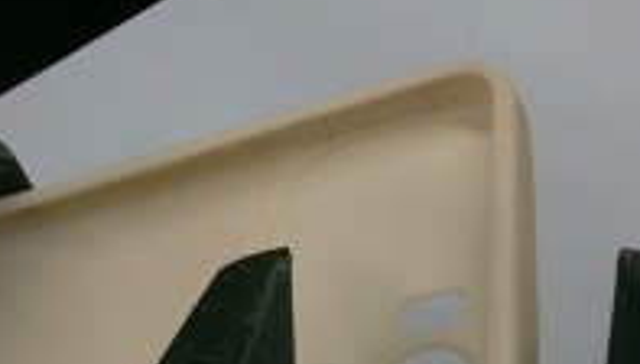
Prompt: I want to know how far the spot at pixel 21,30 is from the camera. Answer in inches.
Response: 43.3 in

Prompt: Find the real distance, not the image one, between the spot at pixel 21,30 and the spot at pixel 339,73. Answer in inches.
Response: 33.8 in

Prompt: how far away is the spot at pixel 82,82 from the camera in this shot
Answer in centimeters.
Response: 43.7 cm

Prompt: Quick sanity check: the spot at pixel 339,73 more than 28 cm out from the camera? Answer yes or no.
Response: yes

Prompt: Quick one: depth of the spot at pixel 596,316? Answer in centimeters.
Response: 23.4 cm

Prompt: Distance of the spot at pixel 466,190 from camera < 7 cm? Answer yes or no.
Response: no

